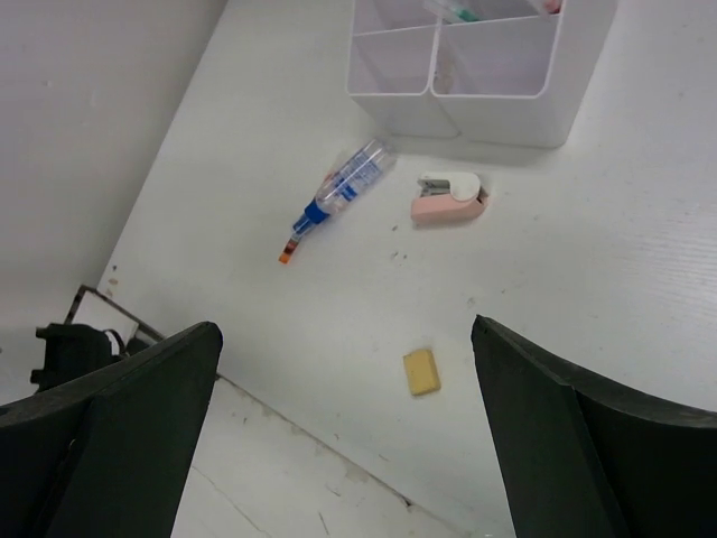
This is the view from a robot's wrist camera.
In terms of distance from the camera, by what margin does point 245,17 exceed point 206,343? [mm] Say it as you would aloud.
Five hundred eighty-seven millimetres

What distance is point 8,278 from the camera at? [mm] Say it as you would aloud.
Six hundred seventy-one millimetres

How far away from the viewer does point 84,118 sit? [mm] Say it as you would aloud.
Six hundred ninety-eight millimetres

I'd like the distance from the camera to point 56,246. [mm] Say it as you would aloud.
Seven hundred eight millimetres

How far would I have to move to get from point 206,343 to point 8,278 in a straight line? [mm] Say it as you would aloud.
Seven hundred twenty-seven millimetres

